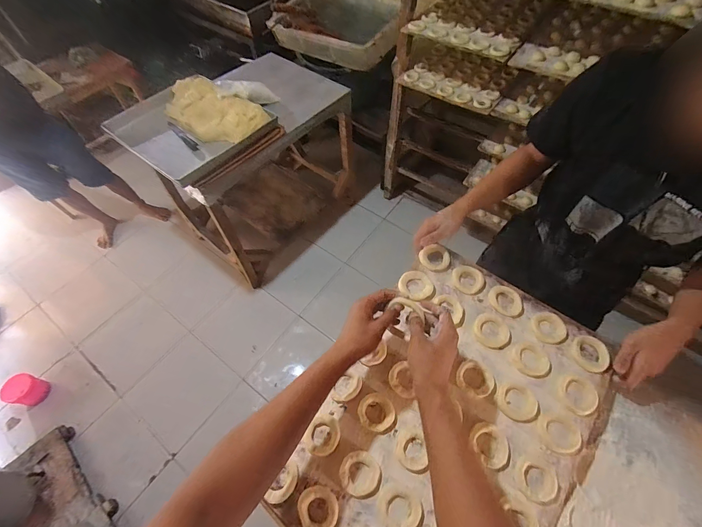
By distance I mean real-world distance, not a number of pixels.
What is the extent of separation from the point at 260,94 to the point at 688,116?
1427 mm

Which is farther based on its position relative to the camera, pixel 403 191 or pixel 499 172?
pixel 403 191

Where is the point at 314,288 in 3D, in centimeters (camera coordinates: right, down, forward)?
(-20.8, 14.1, 184.8)

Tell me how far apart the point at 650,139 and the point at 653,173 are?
0.056 m

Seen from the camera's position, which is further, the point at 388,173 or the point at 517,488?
the point at 388,173

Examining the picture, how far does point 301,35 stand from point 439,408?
1869mm

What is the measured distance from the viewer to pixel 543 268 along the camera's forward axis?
2.755 ft

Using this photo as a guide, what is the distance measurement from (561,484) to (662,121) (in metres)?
0.566

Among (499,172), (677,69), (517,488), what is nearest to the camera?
(677,69)

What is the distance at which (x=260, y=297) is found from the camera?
1.766 metres

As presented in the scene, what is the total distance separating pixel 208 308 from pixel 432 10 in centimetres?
171.5

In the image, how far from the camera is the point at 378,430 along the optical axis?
57.4 centimetres

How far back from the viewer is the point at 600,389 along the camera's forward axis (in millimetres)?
607

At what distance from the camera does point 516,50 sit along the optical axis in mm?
1149

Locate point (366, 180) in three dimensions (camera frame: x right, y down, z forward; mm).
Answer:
(100, -532, 2114)

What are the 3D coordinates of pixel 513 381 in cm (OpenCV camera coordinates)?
(29.9, 21.7, 60.5)

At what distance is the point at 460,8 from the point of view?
4.335 feet

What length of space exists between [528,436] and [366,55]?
167.7 cm

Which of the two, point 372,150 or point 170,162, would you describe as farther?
point 372,150

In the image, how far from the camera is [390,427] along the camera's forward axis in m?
0.575

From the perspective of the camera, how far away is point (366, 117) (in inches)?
87.57

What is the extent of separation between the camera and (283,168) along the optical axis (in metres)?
2.188

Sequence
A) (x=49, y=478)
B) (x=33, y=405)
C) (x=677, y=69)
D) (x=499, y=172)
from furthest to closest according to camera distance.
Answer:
(x=33, y=405), (x=49, y=478), (x=499, y=172), (x=677, y=69)
